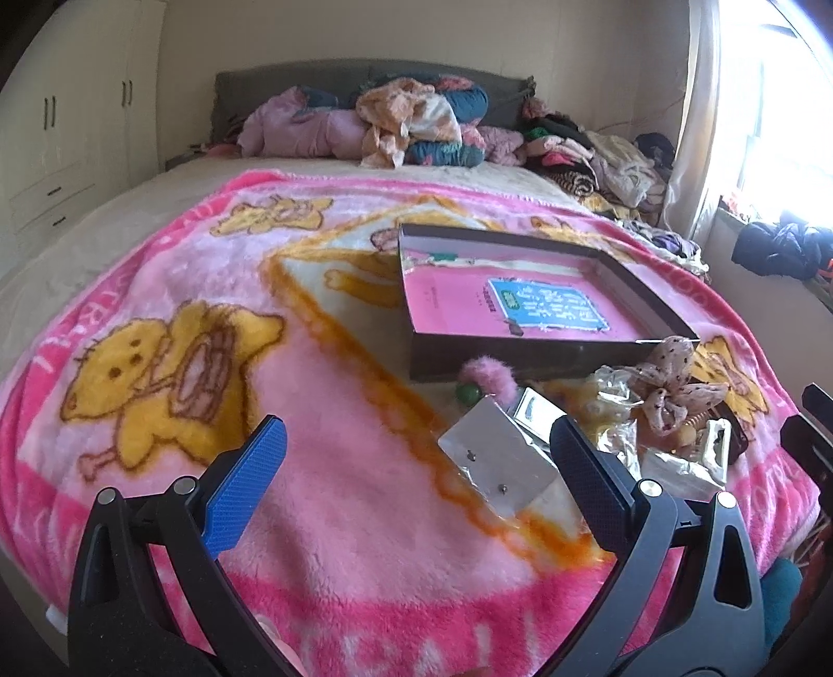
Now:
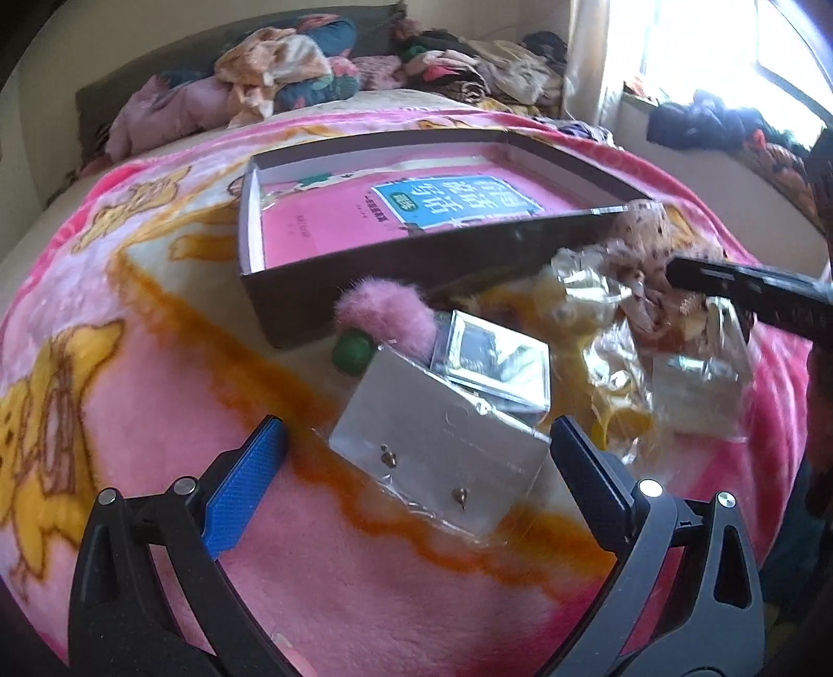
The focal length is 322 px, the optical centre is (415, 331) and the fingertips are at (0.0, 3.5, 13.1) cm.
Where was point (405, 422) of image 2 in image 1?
[485, 439]
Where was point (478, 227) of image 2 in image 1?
[556, 337]
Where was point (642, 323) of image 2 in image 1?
[656, 424]
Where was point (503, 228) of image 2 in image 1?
[573, 342]
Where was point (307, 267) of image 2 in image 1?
[455, 341]
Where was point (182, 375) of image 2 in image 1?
[340, 375]
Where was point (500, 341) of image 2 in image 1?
[550, 412]
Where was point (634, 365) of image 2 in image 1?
[631, 450]
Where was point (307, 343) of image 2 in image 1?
[434, 382]
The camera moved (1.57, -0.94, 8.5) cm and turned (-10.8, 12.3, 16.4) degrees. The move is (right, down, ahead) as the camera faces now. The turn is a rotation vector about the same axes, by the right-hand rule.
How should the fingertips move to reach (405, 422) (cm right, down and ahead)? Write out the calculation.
Same point in image 1: (485, 439)
Lens distortion: too large to triangulate
Estimated depth ≈ 9.8 cm
Right of the camera = (x − centre x) × depth ÷ focal length = (405 − 415) × 9.8 ÷ 322 = -0.3 cm
Down from the camera = (y − centre y) × depth ÷ focal length = (422 − 331) × 9.8 ÷ 322 = 2.8 cm
From the fingertips = (right, down, depth) − fingertips = (-0.3, 2.8, 9.8) − (0.0, 3.5, 13.1) = (-0.3, -0.7, -3.3) cm
Between the fingers? maybe
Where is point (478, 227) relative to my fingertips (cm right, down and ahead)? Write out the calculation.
Same point in image 1: (556, 337)
Lens distortion: too large to triangulate
Estimated depth ≈ 13.2 cm
Right of the camera ≈ 2.7 cm
Down from the camera ≈ -4.5 cm
From the fingertips = (right, down, depth) − fingertips = (2.7, -4.5, 13.2) − (0.0, 3.5, 13.1) = (2.7, -8.0, 0.1) cm
Between the fingers? no
